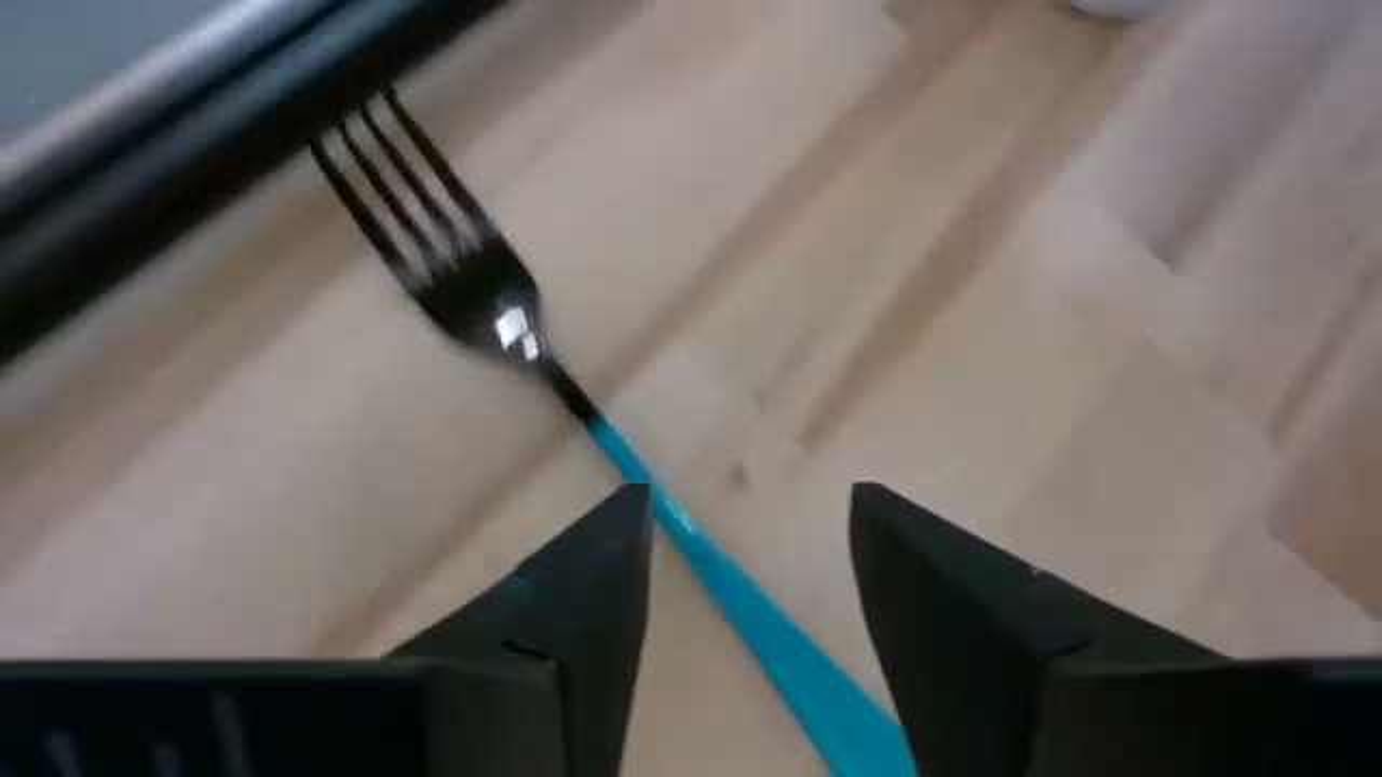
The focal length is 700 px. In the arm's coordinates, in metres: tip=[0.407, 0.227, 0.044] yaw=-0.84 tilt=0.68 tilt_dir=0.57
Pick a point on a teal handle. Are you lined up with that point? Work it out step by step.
Teal handle: at (713, 566)
Spot straight below the gripper: (715, 547)
Gap right in the image ≈ -0.001 m
Gap up in the image ≈ -0.004 m
Image right, in the arm's axes = (cos(yaw), sin(yaw)) = (cos(-0.84), sin(-0.84)) = (0.667, -0.745)
Image up, in the arm's axes = (-sin(yaw), cos(yaw)) = (0.745, 0.667)
Move = gap right × image right + gap up × image up = -0.001 × (0.667, -0.745) + (-0.004) × (0.745, 0.667) = (-0.004, -0.002) m
Goal = tip + move = (0.407, 0.227) + (-0.004, -0.002) = (0.403, 0.225) m
Distance to move = √((-0.004)² + (-0.002)²) = 0.004 m
Lined up (within 0.02 m)? 0.004 < 0.02, so yes
